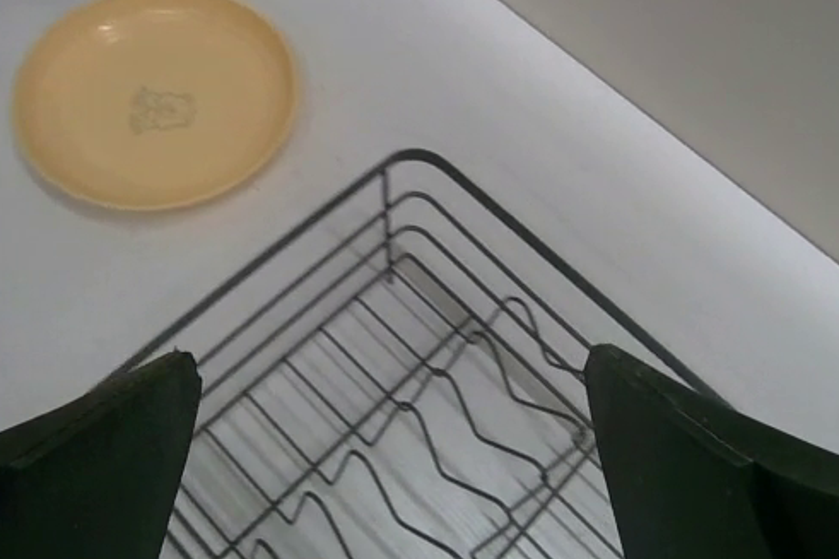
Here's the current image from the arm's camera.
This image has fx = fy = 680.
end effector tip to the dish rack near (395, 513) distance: 0.28m
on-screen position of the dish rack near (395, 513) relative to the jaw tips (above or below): below
